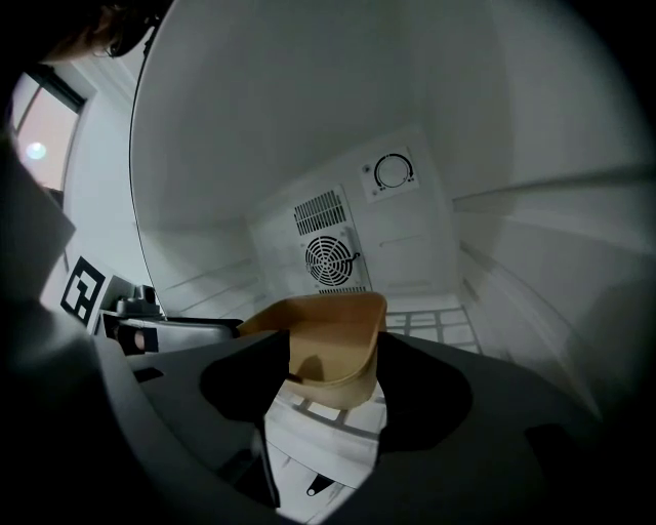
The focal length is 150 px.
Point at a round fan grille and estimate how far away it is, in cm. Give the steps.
Position in the image: (329, 259)
Endpoints: (329, 237), (329, 285)
Size in the image = 285 - 237 = 48 px
True size: about 7.6 cm
Distance = focal length * true size / size in the image = 150 * 7.6 / 48 = 23.8 cm
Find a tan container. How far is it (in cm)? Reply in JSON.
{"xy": [333, 330], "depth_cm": 14.6}
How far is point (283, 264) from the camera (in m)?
0.296
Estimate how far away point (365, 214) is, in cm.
19.7
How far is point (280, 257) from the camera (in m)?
0.295
